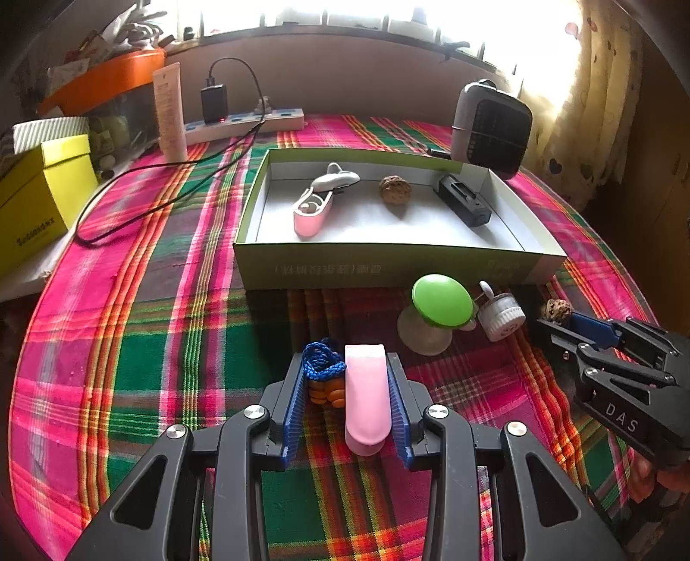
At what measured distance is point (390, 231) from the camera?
20.2 cm

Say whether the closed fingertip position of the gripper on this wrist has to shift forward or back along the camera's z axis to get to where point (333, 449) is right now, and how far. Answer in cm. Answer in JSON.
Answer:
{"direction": "back", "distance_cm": 2.7}

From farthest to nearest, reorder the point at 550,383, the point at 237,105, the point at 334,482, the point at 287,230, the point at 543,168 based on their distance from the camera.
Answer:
the point at 543,168 > the point at 237,105 > the point at 287,230 > the point at 550,383 > the point at 334,482

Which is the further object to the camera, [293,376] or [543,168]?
[543,168]

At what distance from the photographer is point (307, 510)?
8.4 cm

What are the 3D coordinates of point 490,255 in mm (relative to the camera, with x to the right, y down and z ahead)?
(91, -24, 148)

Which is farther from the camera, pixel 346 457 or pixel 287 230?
pixel 287 230

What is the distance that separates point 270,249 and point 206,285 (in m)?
0.059

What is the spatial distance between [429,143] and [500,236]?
0.875 ft

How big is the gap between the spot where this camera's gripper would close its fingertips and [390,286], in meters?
0.058

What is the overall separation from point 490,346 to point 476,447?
3.82 inches

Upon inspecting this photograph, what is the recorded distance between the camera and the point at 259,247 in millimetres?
128

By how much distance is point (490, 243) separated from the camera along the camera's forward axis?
0.209 meters

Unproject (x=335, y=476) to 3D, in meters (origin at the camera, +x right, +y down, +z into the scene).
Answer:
(-0.004, 0.079, 0.095)

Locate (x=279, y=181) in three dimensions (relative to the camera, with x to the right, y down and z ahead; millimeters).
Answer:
(-64, -109, 239)

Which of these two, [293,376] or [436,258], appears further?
[436,258]

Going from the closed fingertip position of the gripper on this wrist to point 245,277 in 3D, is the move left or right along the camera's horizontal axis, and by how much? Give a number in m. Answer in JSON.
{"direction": "left", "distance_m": 0.057}

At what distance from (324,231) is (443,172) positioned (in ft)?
0.511

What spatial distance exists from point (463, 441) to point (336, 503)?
0.066m

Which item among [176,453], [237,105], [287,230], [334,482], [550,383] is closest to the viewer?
[176,453]

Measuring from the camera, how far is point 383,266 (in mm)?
147

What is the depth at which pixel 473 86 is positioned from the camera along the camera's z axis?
0.763 ft

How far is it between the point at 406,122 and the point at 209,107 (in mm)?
402

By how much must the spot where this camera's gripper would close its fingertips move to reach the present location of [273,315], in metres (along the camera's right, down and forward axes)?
(-0.040, -0.022, 0.014)

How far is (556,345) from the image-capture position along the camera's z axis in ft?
0.394

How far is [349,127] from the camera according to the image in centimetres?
39.8

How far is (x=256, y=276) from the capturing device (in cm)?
14.4
